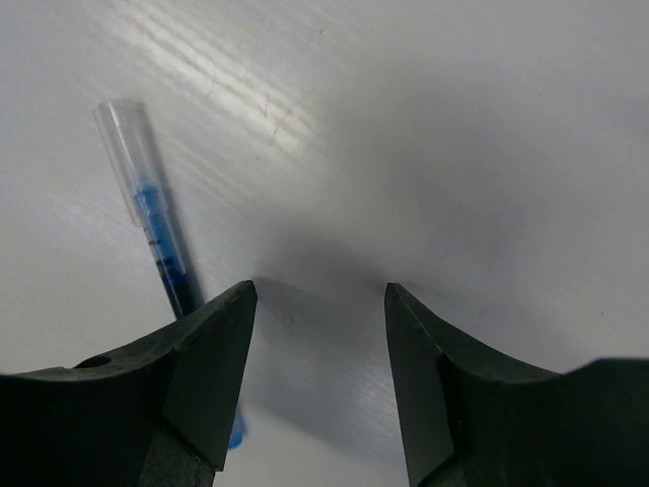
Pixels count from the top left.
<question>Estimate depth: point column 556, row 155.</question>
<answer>13.8 centimetres</answer>
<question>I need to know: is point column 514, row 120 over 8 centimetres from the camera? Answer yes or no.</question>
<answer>yes</answer>
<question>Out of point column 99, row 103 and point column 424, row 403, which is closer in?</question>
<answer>point column 424, row 403</answer>
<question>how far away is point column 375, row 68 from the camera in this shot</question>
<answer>13.3 centimetres</answer>
